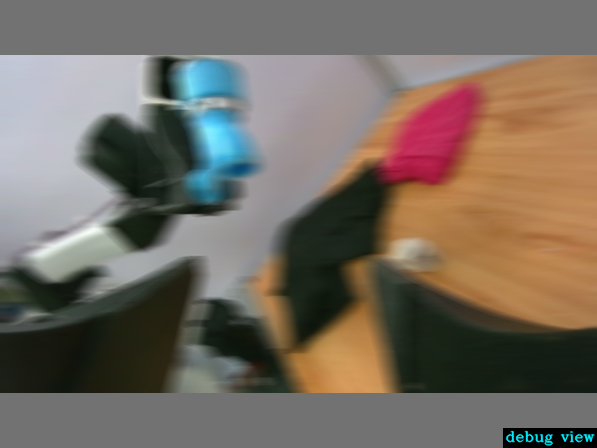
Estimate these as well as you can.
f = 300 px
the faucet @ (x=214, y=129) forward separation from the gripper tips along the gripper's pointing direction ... 6.2 centimetres.
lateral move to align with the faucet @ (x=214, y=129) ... Left: 3.8 centimetres.
